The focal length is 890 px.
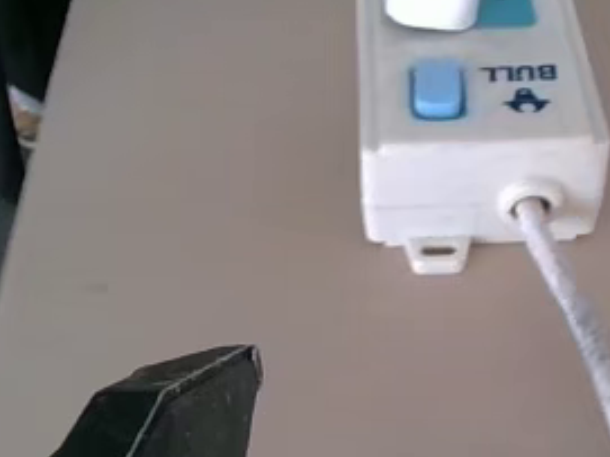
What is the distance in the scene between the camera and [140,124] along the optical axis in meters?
0.271

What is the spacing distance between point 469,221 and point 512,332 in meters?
0.029

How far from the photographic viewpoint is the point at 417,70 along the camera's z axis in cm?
21.2

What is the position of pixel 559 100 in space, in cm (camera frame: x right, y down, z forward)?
(6.1, -3.1, 21.0)

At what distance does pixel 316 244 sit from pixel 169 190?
45 millimetres

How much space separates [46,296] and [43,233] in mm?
21

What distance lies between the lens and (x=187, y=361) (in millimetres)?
99

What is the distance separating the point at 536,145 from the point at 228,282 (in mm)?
85

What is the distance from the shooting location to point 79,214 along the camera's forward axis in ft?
0.820

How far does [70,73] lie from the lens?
0.948ft

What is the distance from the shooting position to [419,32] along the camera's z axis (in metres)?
0.228

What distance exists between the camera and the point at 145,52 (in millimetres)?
293

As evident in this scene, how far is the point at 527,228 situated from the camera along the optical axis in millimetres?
210

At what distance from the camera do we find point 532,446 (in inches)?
7.57

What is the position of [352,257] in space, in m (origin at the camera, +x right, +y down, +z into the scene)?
(0.013, 0.008, 0.234)

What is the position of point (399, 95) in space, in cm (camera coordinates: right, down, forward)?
(2.3, -3.2, 21.3)

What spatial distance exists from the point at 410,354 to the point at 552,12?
0.324ft
